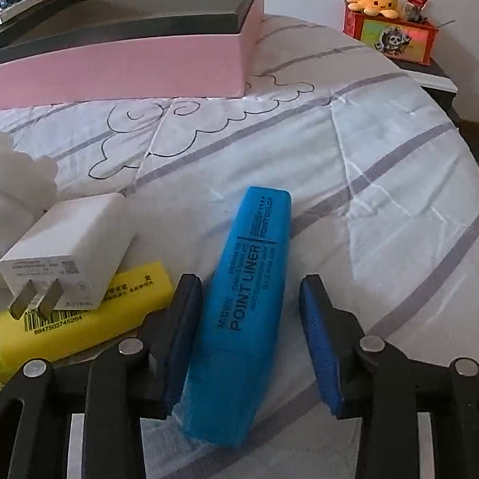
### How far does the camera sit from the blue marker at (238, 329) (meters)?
Depth: 0.093 meters.

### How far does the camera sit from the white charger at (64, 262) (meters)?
Depth: 0.090 meters.

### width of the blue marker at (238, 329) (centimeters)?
2.4 centimeters or so.

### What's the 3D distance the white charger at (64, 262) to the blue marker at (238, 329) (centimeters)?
Around 5.8 centimeters, point to point.

